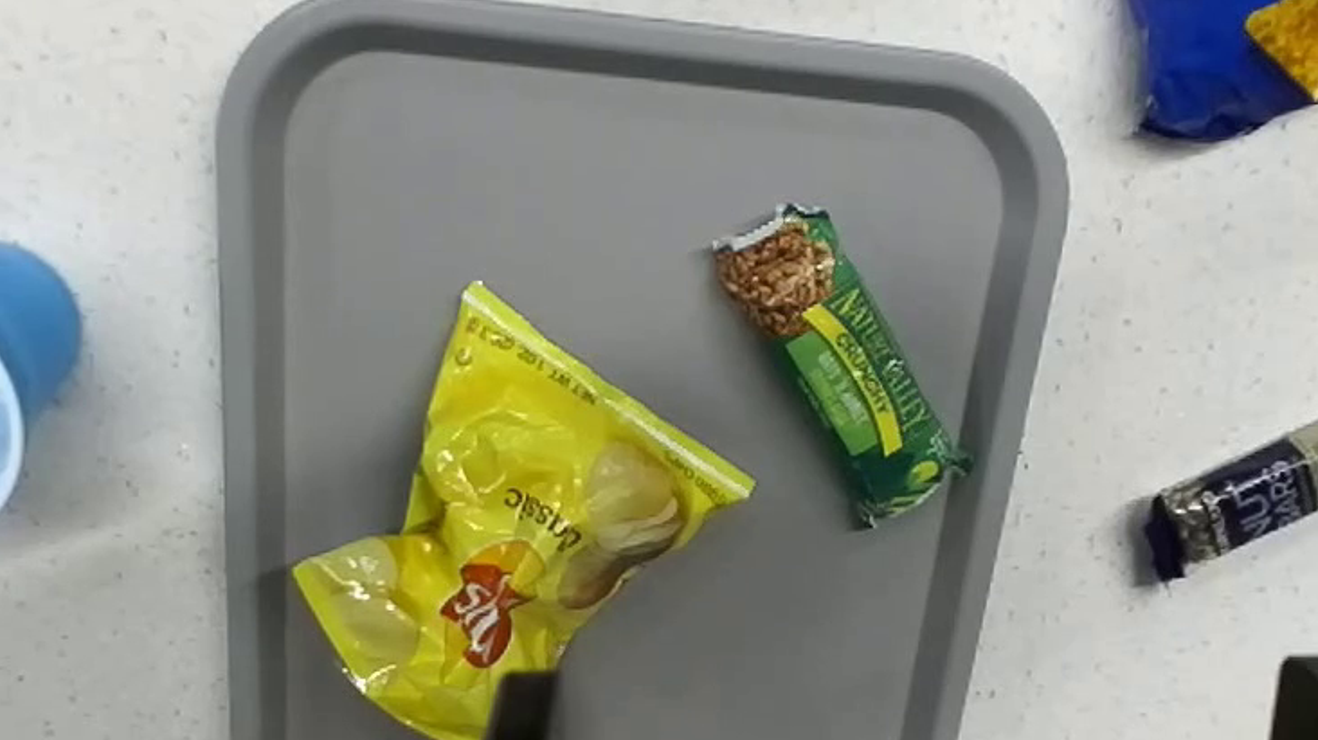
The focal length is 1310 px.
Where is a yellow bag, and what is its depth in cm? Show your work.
Pixel: (519, 510)
Opposite edges: (378, 709), (611, 386)
Size in the image = sqrt((611 - 378)^2 + (709 - 386)^2) = 398 px
Real size ≈ 14.7 cm
Depth = focal length * real size / size in the image = 1310 * 14.7 / 398 = 48.4 cm
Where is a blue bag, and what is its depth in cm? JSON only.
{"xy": [1236, 31], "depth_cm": 43.8}
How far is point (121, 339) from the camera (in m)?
0.486
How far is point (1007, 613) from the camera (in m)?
0.567
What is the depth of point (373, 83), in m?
0.460
